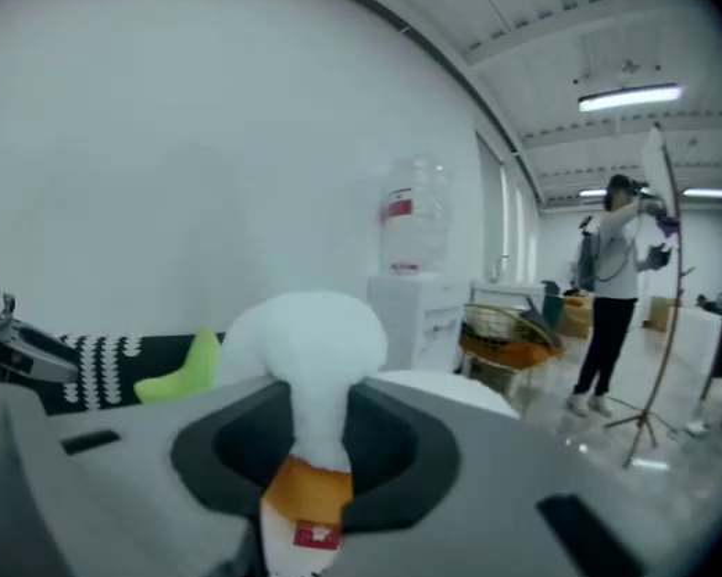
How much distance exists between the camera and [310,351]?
0.089m

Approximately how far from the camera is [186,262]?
1.518ft

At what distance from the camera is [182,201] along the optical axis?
16.97 inches

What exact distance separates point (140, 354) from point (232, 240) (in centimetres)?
41.5

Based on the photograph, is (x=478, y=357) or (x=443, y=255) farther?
(x=478, y=357)

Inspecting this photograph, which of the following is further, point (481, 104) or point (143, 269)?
point (481, 104)

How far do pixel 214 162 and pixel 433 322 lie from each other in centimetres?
89.4

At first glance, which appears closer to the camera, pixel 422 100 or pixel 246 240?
pixel 246 240

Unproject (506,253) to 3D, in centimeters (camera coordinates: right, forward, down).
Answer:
(202.5, 271.4, -45.7)

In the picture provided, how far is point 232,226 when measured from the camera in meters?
0.536

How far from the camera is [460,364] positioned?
172.2 cm

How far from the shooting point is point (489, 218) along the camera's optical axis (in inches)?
88.35

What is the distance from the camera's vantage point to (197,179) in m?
0.448

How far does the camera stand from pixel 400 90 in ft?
3.144

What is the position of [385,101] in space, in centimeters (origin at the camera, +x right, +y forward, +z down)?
(16.7, 88.5, -96.5)

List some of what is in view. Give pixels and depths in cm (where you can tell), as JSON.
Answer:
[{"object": "white pillow", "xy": [304, 339], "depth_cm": 9.0}, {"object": "standing person", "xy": [613, 282]}, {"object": "water dispenser", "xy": [414, 254]}, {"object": "tripod stand", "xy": [644, 416]}]

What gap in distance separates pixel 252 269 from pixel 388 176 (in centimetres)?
68.3

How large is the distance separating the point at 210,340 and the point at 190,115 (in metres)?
0.682
